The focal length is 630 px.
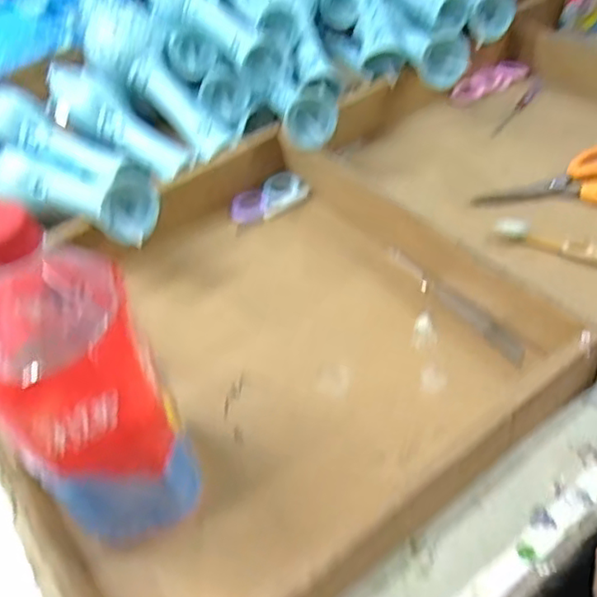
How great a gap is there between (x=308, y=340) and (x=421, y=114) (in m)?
0.323

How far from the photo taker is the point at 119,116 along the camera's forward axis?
671 millimetres

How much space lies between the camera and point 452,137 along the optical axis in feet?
2.135

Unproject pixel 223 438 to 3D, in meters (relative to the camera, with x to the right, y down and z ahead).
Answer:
(-0.052, 0.097, 0.444)

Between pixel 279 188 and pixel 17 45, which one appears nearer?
pixel 279 188

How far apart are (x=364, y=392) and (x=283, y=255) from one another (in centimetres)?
17.6

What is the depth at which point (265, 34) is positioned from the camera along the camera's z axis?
64.2cm

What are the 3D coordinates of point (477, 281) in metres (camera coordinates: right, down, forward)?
(0.139, -0.013, 0.484)

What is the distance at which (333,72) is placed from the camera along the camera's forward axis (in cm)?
66.7

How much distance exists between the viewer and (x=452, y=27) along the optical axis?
2.255ft

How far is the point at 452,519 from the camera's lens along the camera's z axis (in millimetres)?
388

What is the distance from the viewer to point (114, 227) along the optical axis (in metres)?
0.509

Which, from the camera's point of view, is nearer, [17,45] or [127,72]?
[127,72]

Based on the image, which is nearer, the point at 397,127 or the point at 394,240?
the point at 394,240

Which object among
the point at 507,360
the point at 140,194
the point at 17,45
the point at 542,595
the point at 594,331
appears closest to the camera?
the point at 542,595

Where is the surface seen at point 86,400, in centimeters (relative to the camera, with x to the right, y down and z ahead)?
(-10.0, 4.8, 30.6)

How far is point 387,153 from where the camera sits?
2.115 feet

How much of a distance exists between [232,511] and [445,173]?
0.379m

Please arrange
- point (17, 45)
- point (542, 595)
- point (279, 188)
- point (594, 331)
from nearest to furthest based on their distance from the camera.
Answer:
point (542, 595) < point (594, 331) < point (279, 188) < point (17, 45)

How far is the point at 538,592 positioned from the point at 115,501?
0.811ft

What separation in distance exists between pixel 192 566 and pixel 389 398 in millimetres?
171

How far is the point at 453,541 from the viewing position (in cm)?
37.7
